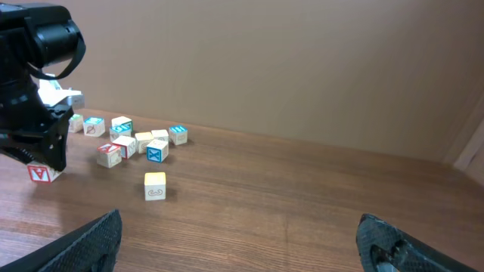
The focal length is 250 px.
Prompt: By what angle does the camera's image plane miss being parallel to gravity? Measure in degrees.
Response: about 25 deg

